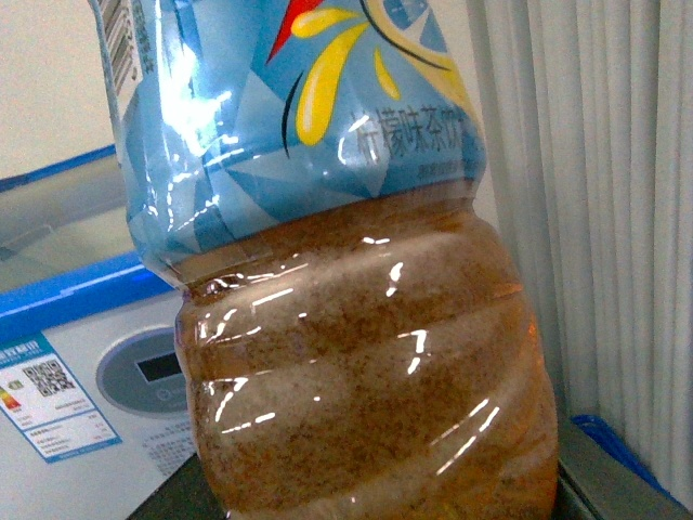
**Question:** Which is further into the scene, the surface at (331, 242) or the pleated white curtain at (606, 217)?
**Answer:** the pleated white curtain at (606, 217)

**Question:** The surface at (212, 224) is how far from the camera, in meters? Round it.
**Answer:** roughly 0.06 meters

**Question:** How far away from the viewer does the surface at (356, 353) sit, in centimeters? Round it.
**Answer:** roughly 6 centimeters

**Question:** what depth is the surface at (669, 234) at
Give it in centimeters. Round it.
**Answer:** roughly 40 centimeters

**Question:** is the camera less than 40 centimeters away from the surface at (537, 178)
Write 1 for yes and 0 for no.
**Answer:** 0

